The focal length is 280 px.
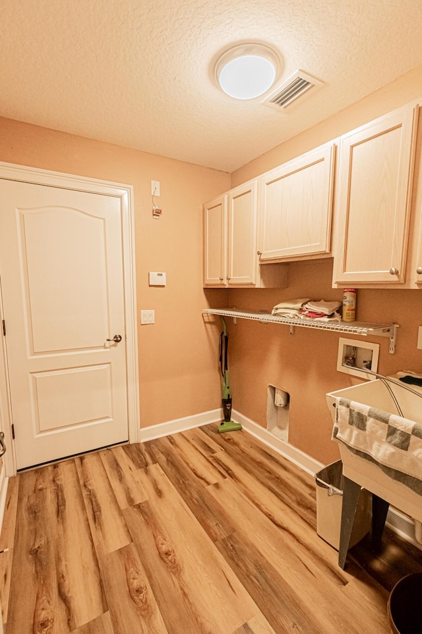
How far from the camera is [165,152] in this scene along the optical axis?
2395 millimetres

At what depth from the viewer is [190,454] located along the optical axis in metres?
2.38

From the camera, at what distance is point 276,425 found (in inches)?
101

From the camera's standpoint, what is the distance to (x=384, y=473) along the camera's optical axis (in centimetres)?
110

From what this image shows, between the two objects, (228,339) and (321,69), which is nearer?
(321,69)

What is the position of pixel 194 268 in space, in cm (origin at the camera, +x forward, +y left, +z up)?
(271, 16, 47)

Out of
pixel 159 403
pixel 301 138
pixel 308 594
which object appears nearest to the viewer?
pixel 308 594

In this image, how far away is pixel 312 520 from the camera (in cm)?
168

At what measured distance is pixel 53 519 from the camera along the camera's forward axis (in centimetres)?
169

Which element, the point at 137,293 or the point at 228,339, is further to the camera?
the point at 228,339

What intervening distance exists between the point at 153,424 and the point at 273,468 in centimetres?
114

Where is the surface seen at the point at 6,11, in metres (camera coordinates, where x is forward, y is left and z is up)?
(1.15, 0.84, 1.26)

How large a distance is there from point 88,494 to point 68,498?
0.41 ft

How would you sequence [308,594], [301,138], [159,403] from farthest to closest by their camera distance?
[159,403] > [301,138] > [308,594]

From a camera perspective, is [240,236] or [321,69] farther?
[240,236]

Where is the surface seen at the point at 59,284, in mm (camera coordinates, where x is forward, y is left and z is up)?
(2123, 1148, 248)

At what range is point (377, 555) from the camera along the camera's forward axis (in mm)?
1464

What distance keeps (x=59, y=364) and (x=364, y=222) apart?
226cm

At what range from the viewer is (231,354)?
298 centimetres

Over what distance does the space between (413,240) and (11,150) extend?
8.16 ft

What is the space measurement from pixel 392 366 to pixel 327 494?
0.78 m

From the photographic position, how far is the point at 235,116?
1865 millimetres

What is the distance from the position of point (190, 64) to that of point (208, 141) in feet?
2.58
